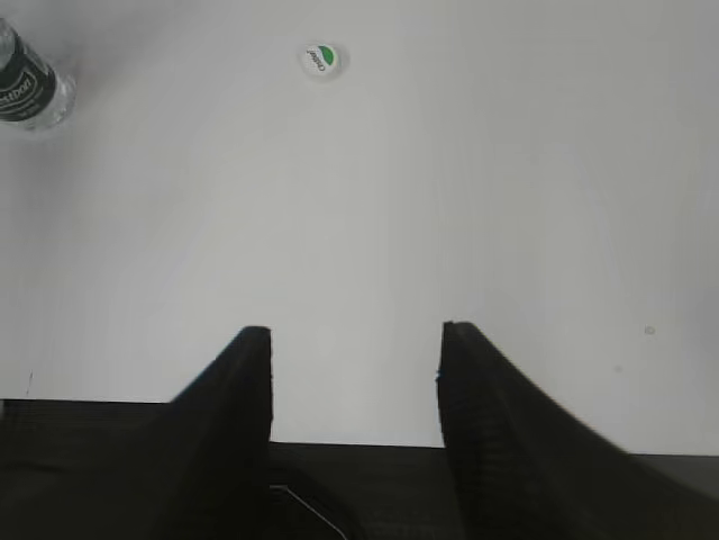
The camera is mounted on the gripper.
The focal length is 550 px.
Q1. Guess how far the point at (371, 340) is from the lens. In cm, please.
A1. 40.7 cm.

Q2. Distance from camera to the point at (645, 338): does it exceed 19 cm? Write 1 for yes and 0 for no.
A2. 1

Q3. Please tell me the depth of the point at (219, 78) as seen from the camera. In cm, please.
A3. 46.8 cm.

